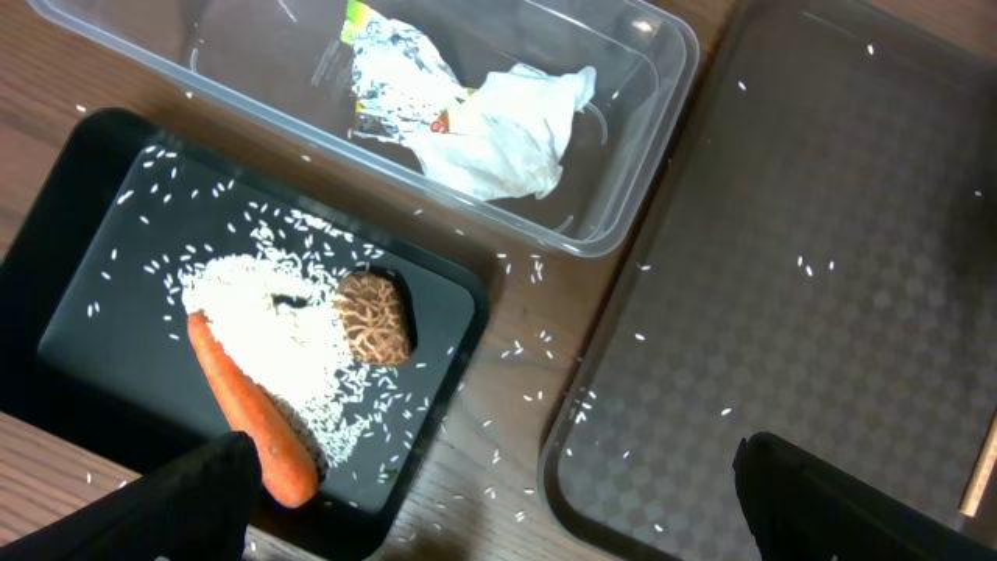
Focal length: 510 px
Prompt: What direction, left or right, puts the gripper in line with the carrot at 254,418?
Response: The carrot at 254,418 lies to the gripper's left.

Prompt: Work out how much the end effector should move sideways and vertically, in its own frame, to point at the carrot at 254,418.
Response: To line the gripper up with the carrot at 254,418 in its own frame, it should move 0.153 meters left and 0.140 meters down.

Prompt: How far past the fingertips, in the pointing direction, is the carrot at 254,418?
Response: The approach-axis offset between the TCP and the carrot at 254,418 is 0.170 meters.

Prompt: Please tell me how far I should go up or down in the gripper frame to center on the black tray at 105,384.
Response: The up/down offset of the black tray at 105,384 from the tool axis, in the tool frame, is 0.133 meters down.

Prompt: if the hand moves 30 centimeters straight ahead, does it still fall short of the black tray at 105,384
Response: no

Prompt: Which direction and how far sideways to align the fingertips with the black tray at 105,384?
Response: With respect to the gripper tips, the lateral displacement of the black tray at 105,384 is 0.261 meters left.

